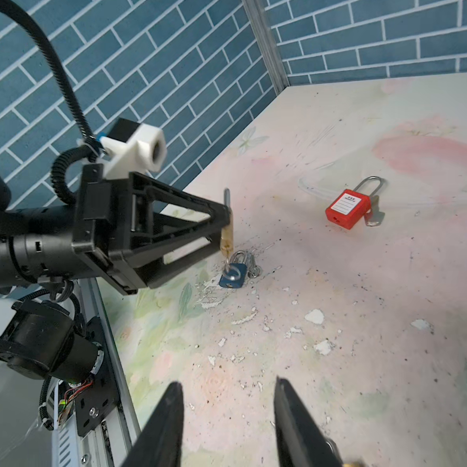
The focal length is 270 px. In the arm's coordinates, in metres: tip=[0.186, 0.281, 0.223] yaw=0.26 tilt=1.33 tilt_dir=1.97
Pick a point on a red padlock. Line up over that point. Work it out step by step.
Red padlock: at (350, 205)
Going straight down, the gripper lands: below the image
Error right in the image ≈ 0.100 m
Error up in the image ≈ 0.261 m
Image right, in the arm's axes = (cos(yaw), sin(yaw)) = (cos(0.26), sin(0.26)) = (0.966, 0.257)
Image up, in the arm's axes = (-sin(yaw), cos(yaw)) = (-0.257, 0.966)
Move = error right · image right + error up · image up = 0.100 · (0.966, 0.257) + 0.261 · (-0.257, 0.966) = (0.030, 0.278) m
Target = tip + move = (0.186, 0.281) + (0.030, 0.278) = (0.216, 0.559) m
Distance to move = √(0.030² + 0.278²) = 0.280 m
Lined up already (within 0.02 m)? 0.280 ≥ 0.02, so no
